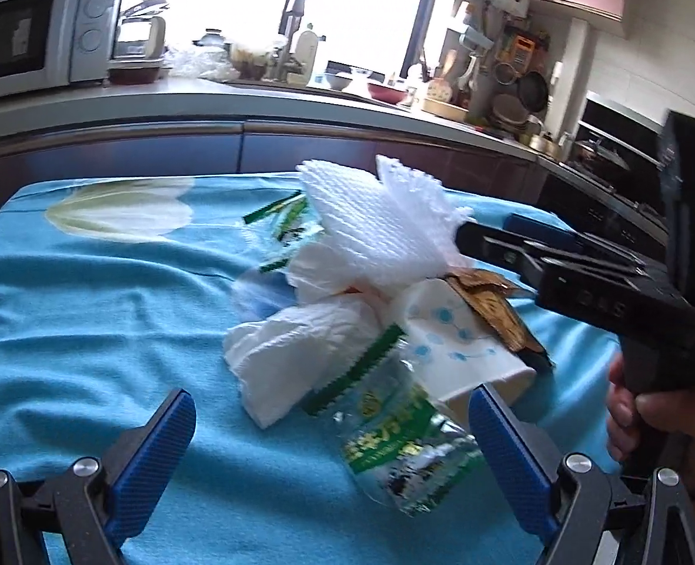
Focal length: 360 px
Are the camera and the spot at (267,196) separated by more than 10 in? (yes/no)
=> Yes
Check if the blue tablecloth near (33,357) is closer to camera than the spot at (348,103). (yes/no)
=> Yes
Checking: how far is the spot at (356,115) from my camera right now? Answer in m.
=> 0.736 m
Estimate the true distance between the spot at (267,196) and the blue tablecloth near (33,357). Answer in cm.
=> 27.7 cm
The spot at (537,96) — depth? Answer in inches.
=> 65.8 in
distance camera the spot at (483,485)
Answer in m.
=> 0.148 m
